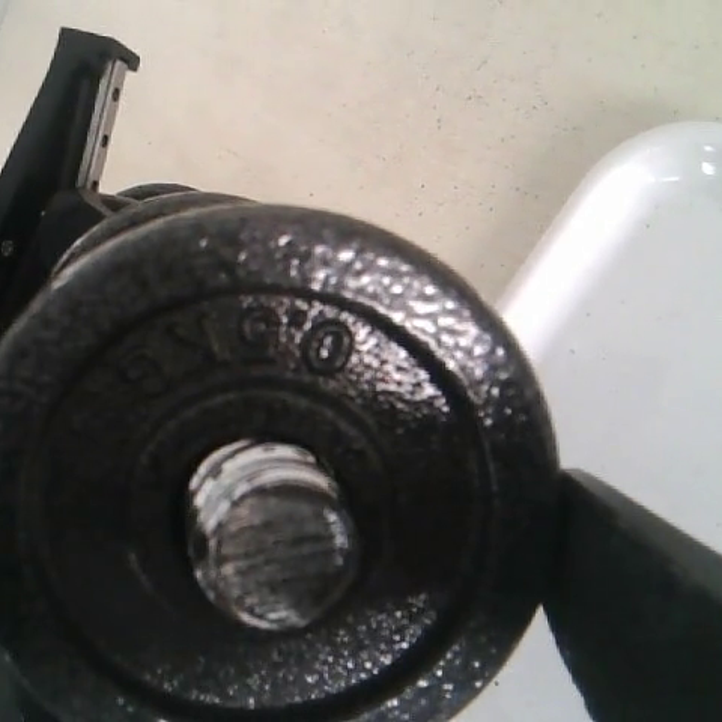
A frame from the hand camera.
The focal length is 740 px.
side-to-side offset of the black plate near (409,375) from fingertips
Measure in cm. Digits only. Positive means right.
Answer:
2
